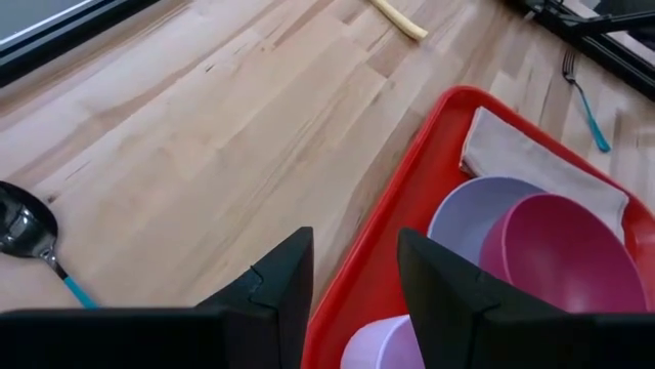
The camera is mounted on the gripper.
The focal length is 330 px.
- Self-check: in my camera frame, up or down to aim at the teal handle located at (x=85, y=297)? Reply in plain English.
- The answer is down.
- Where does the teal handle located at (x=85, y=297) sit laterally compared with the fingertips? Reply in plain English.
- Should be 197 millimeters to the left.
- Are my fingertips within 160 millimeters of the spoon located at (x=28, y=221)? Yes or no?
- No
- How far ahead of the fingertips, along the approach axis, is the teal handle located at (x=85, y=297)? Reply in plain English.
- About 109 millimeters.
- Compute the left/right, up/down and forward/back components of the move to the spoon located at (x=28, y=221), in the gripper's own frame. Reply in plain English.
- Move 240 millimeters to the left, 54 millimeters down and 128 millimeters forward.
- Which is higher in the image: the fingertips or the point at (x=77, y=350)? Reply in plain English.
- In the image, the fingertips appear higher than the point at (x=77, y=350).
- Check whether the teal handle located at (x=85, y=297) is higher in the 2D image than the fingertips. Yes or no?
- No.
